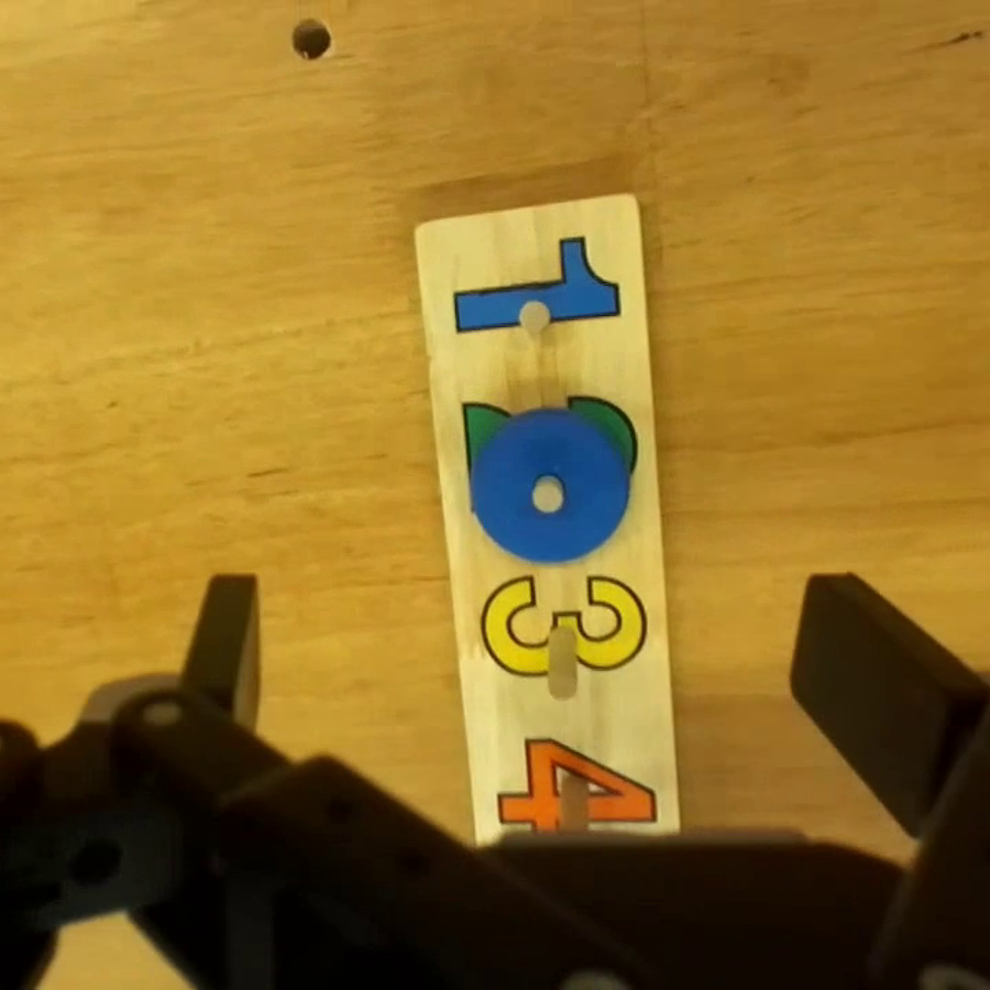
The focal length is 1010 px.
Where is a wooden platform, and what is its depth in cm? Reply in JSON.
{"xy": [476, 369], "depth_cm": 25.9}
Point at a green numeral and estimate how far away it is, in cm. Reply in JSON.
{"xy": [609, 415], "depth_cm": 25.5}
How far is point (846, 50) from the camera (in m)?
0.235
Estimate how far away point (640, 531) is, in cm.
25.9
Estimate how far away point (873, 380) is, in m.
0.247
